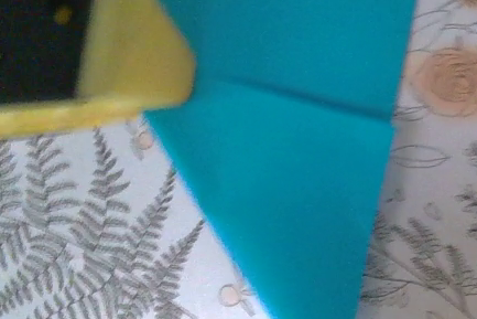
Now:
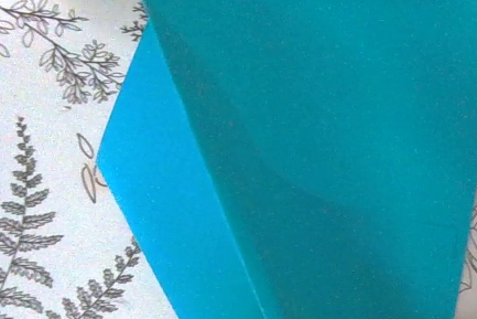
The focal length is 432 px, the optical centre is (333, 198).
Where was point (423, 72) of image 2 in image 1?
[323, 25]
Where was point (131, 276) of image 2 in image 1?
[172, 197]
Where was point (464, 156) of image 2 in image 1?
[360, 75]
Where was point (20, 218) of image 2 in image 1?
[106, 177]
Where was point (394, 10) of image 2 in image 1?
out of view
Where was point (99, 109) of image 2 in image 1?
hidden
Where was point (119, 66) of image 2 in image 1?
hidden
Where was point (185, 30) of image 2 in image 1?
hidden
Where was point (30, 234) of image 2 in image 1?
[113, 185]
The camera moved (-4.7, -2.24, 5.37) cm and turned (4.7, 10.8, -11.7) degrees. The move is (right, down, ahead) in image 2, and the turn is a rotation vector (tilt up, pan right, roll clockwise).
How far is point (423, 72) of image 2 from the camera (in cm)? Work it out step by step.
Match in image 1: (323, 25)
Lens distortion: small
With the camera's turn undone = (323, 25) rotated by (-4.7, -10.8, 11.7) degrees = (274, 56)
Disparity in x = 274 − 423 = -149 px
Pixels from centre = 274 − 333 = -59 px
Depth = (focal length × move right − pixels from centre × move ahead) / disparity = (432 × (-4.7) − (-59) × 5.37) / (-149) = (-2030.4 − (-316.83)) / (-149) = -1713.57 / (-149) = 11.5 cm
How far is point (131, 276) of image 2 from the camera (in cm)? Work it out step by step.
Match in image 1: (172, 197)
Lens distortion: small
With the camera's turn undone = (172, 197) rotated by (-4.7, -10.8, 11.7) degrees = (72, 189)
Disparity in y = 189 − 276 = -87 px
Pixels from centre = 189 − 198 = -9 px
Depth = (focal length × move down − pixels from centre × move ahead) / disparity = (432 × (-2.24) − (-9) × 5.37) / (-87) = (-967.68 − (-48.33)) / (-87) = -919.35 / (-87) = 10.6 cm
